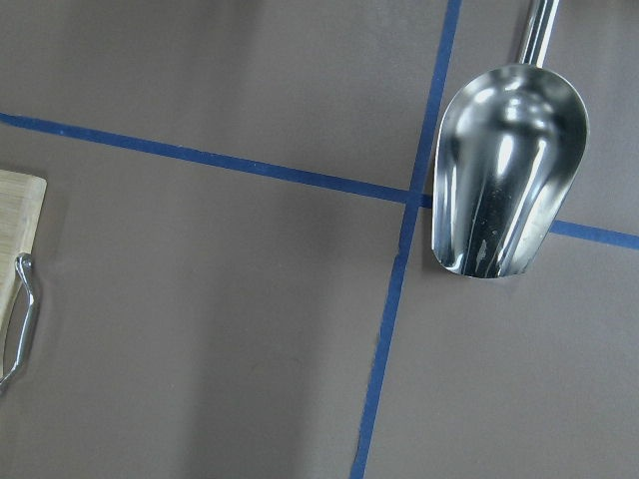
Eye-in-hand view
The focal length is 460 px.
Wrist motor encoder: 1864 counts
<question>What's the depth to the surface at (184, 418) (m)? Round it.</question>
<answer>Approx. 0.35 metres</answer>
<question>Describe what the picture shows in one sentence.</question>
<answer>A shiny metal scoop lies on a grey surface marked with crossing blue lines, with a pale wooden item and a thin bent metal piece at the left edge.</answer>
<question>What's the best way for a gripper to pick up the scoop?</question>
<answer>Grip it by the handle.</answer>
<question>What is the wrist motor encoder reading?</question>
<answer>1864 counts</answer>
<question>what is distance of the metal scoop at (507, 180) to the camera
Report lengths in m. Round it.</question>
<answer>Approx. 0.32 metres</answer>
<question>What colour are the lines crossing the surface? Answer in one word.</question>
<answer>Blue</answer>
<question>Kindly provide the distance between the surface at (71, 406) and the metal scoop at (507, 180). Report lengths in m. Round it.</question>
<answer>Approx. 0.37 metres</answer>
